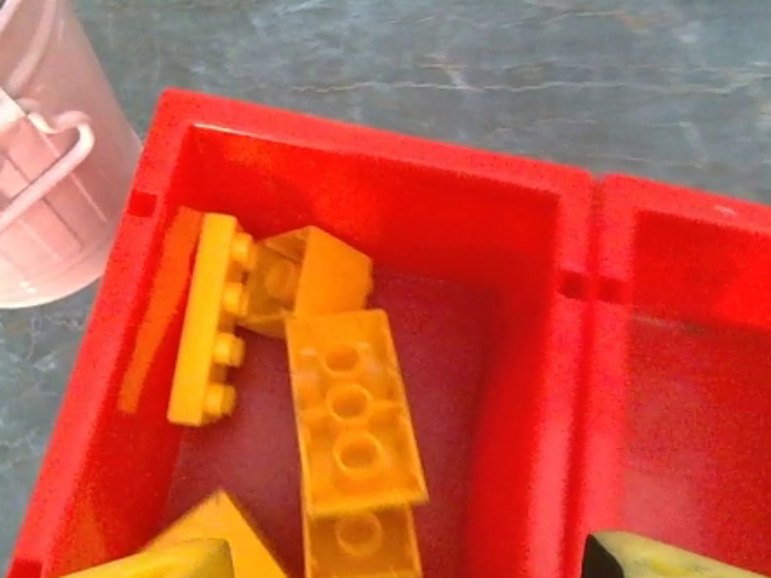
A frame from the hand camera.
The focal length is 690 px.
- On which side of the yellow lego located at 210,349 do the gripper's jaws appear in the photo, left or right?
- Right.
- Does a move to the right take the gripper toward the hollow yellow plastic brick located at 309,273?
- No.
